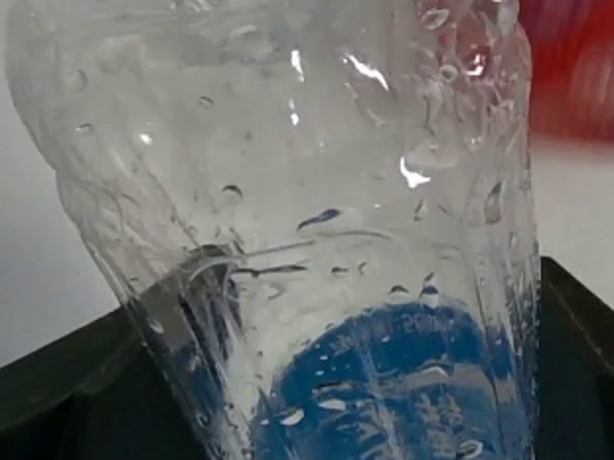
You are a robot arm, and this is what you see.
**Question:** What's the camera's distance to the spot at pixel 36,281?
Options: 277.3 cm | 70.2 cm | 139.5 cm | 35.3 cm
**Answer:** 35.3 cm

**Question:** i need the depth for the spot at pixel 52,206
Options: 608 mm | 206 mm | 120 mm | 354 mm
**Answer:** 354 mm

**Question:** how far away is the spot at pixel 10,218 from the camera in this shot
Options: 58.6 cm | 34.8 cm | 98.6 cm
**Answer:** 34.8 cm

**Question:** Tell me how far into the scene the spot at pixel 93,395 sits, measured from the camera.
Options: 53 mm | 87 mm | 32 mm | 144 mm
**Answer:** 87 mm

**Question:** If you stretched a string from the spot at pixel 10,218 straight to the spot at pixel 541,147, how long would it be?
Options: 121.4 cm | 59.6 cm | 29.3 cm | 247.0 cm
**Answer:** 29.3 cm

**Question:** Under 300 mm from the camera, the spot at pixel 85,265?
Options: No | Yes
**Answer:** No

